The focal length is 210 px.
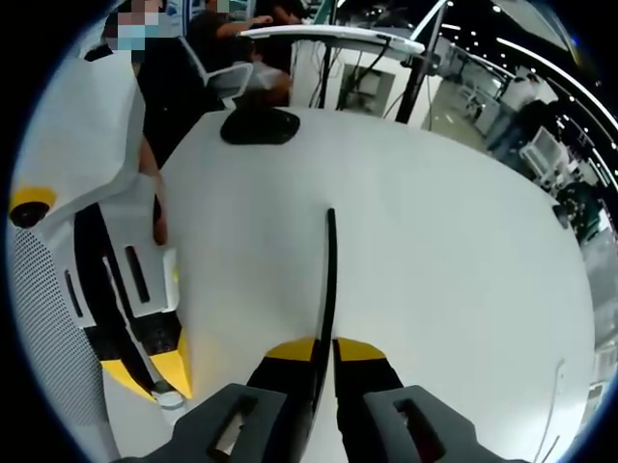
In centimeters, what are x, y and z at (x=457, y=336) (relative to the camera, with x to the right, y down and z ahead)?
(11.7, 8.1, 12.8)

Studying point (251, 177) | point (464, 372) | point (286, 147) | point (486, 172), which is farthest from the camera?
point (486, 172)

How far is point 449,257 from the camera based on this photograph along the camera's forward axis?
16.6 centimetres

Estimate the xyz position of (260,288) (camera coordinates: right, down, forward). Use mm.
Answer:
(-41, 34, 137)

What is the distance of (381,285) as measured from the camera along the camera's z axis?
0.147 metres

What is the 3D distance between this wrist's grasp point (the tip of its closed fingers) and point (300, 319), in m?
0.018

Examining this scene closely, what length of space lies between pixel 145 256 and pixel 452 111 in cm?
413.9

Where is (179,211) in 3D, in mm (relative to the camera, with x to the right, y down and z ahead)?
(-133, -27, 161)

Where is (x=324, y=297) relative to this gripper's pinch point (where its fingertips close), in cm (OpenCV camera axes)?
(0.1, -2.2, 1.3)

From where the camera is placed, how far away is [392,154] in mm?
233

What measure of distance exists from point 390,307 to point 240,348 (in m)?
0.109

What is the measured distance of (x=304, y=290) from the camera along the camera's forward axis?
140mm

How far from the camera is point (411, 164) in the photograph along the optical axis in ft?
0.750

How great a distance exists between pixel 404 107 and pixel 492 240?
0.379 metres

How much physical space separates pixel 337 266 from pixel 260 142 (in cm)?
16.8

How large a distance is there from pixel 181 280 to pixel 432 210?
0.799 feet

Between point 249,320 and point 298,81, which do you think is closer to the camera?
point 249,320

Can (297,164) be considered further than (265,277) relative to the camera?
Yes

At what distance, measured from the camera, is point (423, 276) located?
15.4 centimetres

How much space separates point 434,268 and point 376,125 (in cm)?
23.0

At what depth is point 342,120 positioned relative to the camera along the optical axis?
0.265m

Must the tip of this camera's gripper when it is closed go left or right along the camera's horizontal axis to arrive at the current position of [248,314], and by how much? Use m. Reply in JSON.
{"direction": "left", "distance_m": 0.051}

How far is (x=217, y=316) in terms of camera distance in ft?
0.402

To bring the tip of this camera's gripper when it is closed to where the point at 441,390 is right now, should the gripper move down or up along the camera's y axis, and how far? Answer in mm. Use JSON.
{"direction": "down", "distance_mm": 56}

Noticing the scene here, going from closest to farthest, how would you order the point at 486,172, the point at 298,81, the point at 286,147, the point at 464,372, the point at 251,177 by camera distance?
the point at 464,372, the point at 251,177, the point at 286,147, the point at 486,172, the point at 298,81

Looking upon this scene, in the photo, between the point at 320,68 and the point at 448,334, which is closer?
the point at 448,334

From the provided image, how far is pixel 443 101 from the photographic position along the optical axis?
266.3 cm
